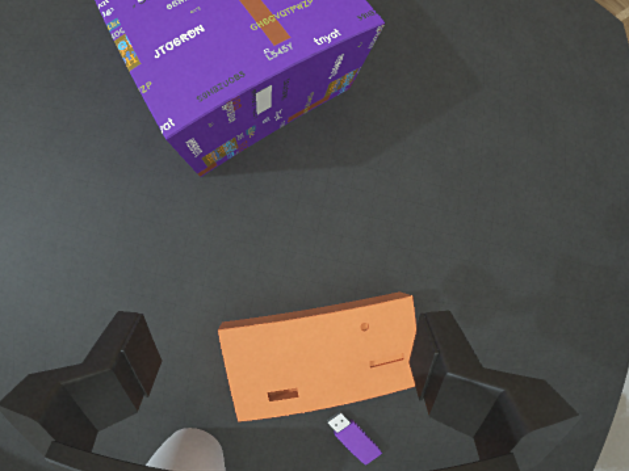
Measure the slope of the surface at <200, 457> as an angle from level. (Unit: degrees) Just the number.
85

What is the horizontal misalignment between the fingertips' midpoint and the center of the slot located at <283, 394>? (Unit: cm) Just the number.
6.6

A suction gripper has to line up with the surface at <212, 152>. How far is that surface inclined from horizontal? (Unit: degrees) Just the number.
90

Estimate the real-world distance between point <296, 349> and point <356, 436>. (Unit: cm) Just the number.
9.0

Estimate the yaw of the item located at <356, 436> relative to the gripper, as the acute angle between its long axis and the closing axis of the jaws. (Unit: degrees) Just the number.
54

